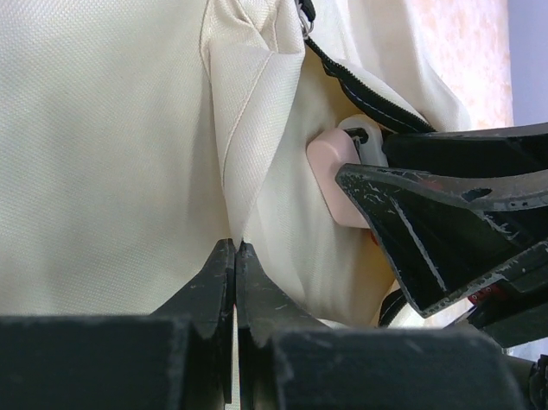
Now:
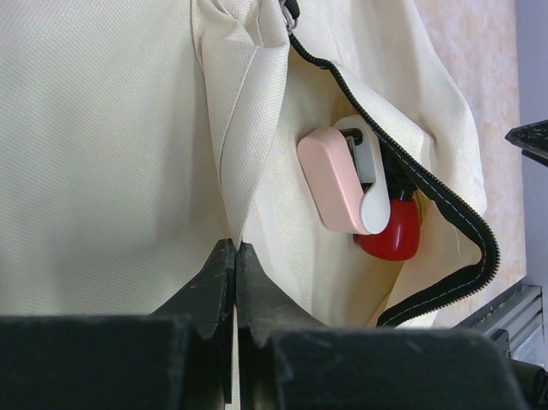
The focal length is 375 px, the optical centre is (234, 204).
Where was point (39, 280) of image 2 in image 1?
[46, 279]
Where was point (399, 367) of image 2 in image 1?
on the gripper
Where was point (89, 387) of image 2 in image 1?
on the gripper
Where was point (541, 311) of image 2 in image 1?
hidden
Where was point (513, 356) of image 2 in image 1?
[509, 352]
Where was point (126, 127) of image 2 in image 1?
[132, 124]
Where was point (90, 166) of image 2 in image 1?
[96, 163]
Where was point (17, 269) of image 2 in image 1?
[24, 268]
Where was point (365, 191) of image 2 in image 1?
moved
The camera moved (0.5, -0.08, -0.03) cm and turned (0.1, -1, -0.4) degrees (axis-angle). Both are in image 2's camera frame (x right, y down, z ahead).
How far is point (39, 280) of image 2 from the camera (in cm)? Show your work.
In image 1: (46, 279)
Lens distortion: small
Without the rotation = (46, 279) rotated by (-0.1, 1, 0.4) degrees = (54, 278)
Disparity in x = 54 - 39 = 15 px
Pixels from centre = 54 - 234 = -180 px
Depth = (focal length × move right - pixels from centre × move ahead) / disparity = (375 × 0.5 - (-180) × (-0.03)) / 15 = (187.5 - 5.4) / 15 = 182.1 / 15 = 12.1 cm
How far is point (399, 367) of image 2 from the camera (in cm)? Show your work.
In image 1: it moves with the camera, so can't triangulate
Depth ≈ 3.1 cm
